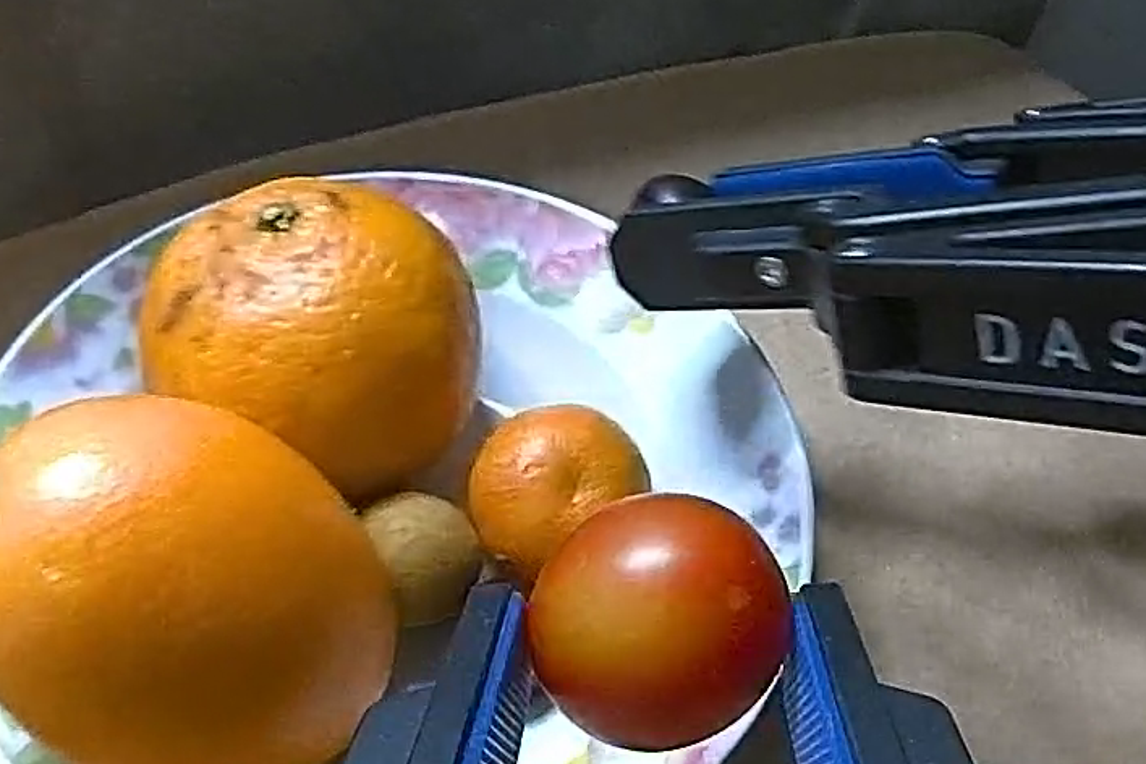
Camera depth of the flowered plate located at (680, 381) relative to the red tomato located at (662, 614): farther.
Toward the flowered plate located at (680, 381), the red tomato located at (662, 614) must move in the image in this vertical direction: up.
